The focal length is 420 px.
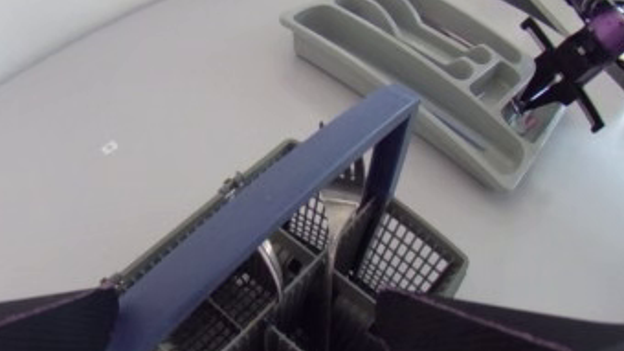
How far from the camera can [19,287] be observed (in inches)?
12.06

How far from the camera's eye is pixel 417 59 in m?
0.503

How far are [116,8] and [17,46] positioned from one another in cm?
18.5

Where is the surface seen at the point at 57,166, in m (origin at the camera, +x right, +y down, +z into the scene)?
(-0.282, -0.013, 0.403)

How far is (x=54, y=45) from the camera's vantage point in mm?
552

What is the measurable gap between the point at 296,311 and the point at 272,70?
36.5 cm

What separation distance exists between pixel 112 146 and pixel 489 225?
1.375ft

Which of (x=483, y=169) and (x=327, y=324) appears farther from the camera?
(x=483, y=169)

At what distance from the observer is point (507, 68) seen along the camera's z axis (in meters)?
0.543

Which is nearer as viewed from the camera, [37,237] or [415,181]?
[37,237]

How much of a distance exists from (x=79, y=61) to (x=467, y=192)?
55.0 cm

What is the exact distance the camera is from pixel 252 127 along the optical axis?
46.5cm

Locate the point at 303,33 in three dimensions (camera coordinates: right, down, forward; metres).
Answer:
(-0.007, -0.179, 0.508)

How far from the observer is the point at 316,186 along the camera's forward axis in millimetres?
144

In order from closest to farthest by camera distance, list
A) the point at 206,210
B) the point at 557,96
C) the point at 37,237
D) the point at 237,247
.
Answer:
the point at 237,247 → the point at 206,210 → the point at 37,237 → the point at 557,96

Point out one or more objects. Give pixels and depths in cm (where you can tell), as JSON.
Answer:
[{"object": "organizer", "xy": [413, 43]}, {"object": "handle", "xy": [268, 201], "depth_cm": 13.6}]

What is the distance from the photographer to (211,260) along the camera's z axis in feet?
0.392

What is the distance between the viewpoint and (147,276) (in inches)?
4.46
